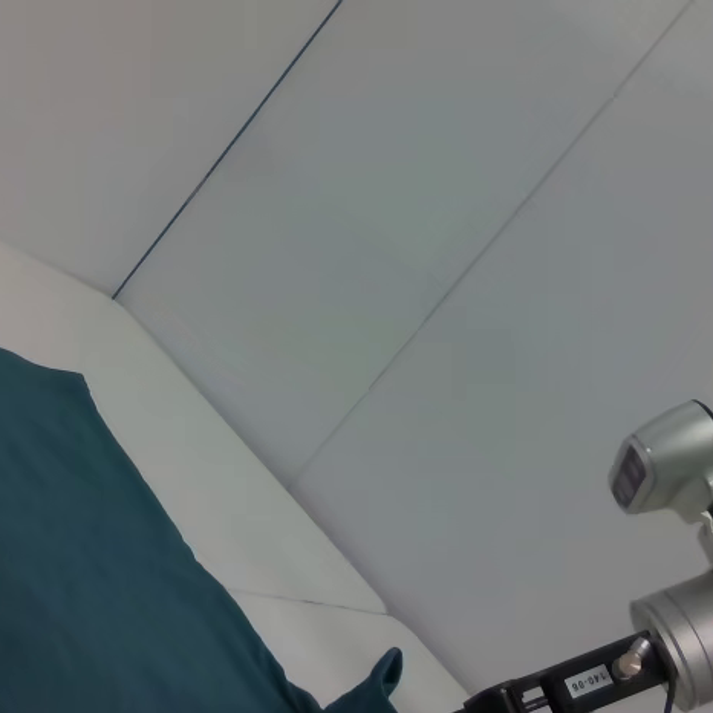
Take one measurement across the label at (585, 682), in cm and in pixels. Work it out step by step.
True span ≈ 2.4 cm
Edge pixels: (567, 689), (609, 674)
Span in pixels = √((609 - 567)² + (689 - 674)²) = 45 px
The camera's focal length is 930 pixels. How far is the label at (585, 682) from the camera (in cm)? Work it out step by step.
Depth = focal length × true span / span in pixels = 930 × 2.4 / 45 = 49.6 cm
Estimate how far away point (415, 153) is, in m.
1.033
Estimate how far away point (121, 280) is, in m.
1.195
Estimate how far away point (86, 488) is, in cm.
65.2
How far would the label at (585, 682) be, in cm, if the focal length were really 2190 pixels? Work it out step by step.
Depth = focal length × true span / span in pixels = 2190 × 2.4 / 45 = 116.8 cm
